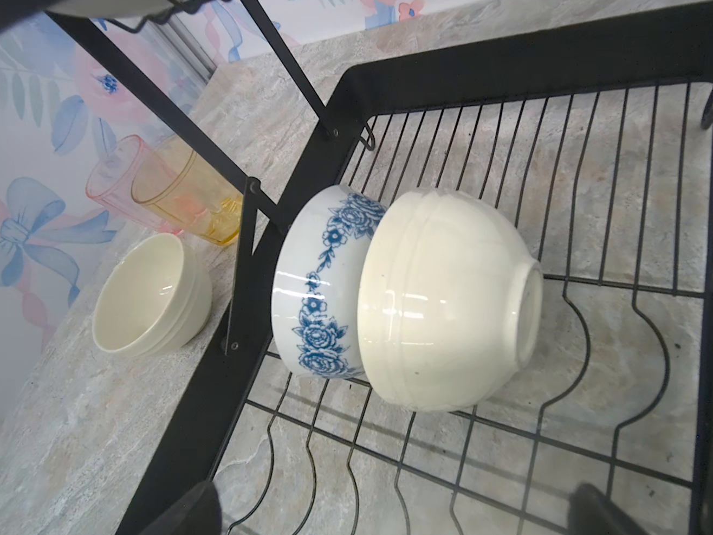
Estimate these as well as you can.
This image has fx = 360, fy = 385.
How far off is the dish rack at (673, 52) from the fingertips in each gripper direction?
Right 0.183 m, up 0.113 m and forward 0.211 m.
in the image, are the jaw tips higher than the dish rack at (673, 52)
No.
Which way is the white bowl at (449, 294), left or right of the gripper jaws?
Right.
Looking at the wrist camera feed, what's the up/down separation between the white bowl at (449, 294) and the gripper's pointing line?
Up 0.023 m.
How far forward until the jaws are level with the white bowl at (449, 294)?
About 0.067 m.
